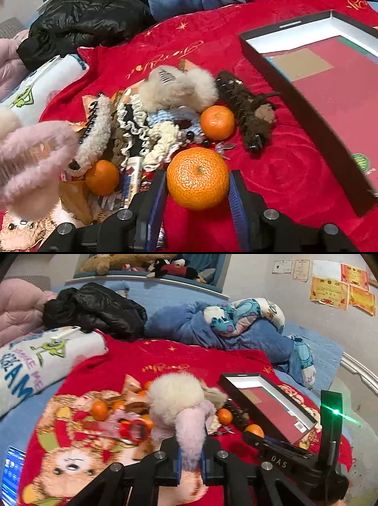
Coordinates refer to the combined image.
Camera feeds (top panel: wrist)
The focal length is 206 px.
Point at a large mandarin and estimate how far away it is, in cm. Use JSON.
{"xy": [199, 179], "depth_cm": 10.7}
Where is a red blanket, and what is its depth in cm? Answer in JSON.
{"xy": [297, 197], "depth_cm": 14.0}
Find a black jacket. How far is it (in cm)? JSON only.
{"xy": [87, 20], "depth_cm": 61.1}
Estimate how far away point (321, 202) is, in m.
0.13
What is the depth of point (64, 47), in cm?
63.7
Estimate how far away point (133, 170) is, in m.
0.20
